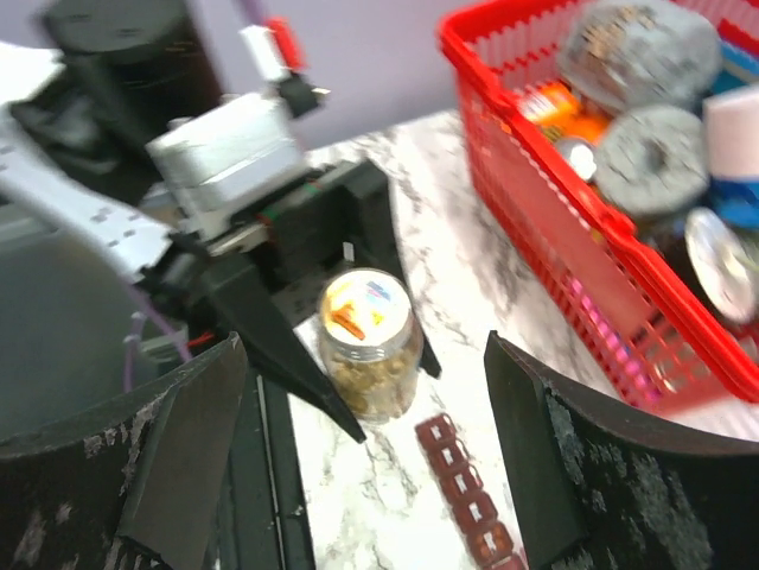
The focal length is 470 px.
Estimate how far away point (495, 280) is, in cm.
59.1
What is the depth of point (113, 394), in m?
0.586
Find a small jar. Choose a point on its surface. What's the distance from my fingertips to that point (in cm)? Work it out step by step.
Where the fingertips would meet: pixel (363, 349), depth ~ 14.9 cm
Small jar: pixel (370, 331), depth ~ 19.5 cm
Ahead = object depth - fingertip depth = 19.5 - 14.9 = 4.6 cm
Right of the fingertips ~ 0.1 cm
Down from the fingertips ~ -0.1 cm
Distance = sqrt(ahead**2 + right**2 + down**2) = sqrt(4.6**2 + 0.1**2 + (-0.1)**2) = 4.6 cm
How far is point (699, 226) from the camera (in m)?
0.399
